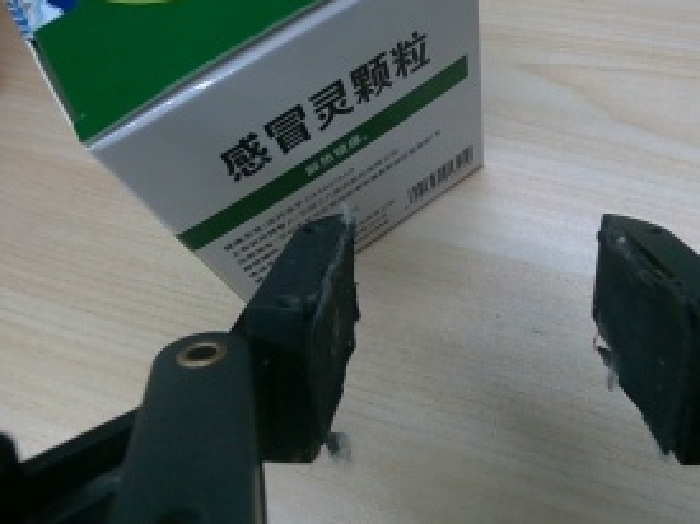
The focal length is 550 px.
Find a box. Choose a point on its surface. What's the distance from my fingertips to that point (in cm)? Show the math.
Where the fingertips would meet: pixel (470, 261), depth: about 11.2 cm
Box: pixel (253, 41), depth: about 8.9 cm
Ahead = object depth - fingertip depth = 8.9 - 11.2 = -2.3 cm
Right of the fingertips: about -3.7 cm
Down from the fingertips: about -3.7 cm
Straight-line distance = sqrt(ahead^2 + right^2 + down^2) = sqrt((-2.3)^2 + (-3.7)^2 + (-3.7)^2) = 5.7 cm
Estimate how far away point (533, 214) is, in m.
0.155
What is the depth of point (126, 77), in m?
0.088
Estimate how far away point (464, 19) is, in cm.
11.3
